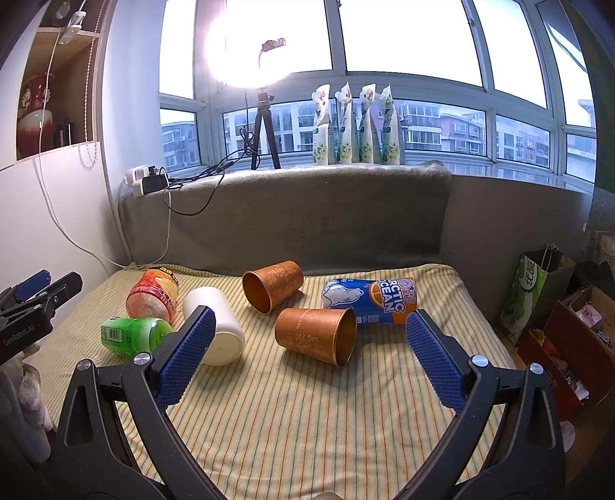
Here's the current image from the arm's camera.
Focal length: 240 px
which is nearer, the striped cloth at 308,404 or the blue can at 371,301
The striped cloth

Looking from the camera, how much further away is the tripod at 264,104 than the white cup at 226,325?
Approx. 9.5 inches

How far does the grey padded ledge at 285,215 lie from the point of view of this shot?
Approx. 18.5 inches

